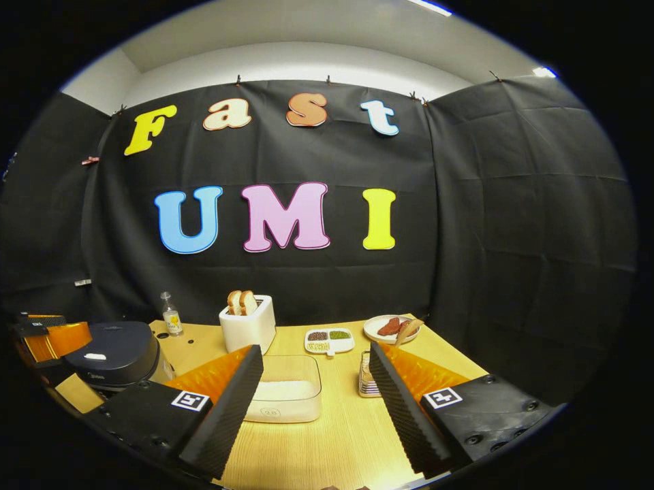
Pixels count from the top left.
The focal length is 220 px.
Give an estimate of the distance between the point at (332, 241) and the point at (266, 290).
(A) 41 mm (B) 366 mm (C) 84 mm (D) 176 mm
B
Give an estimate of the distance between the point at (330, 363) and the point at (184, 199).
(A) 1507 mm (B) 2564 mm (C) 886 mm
C
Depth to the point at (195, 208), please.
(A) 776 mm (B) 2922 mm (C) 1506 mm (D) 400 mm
A
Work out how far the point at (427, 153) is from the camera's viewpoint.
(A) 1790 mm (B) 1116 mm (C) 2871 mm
B
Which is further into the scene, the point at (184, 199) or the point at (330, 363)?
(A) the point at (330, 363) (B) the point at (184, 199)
B
